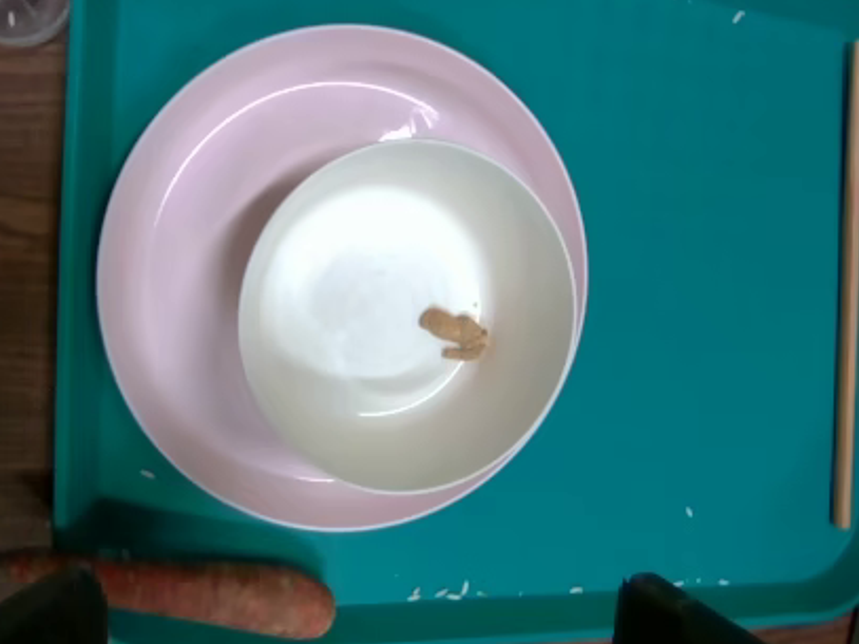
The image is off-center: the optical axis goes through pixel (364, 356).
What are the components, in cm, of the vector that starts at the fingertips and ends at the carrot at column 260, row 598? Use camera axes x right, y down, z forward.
-3.7, 5.7, 16.3

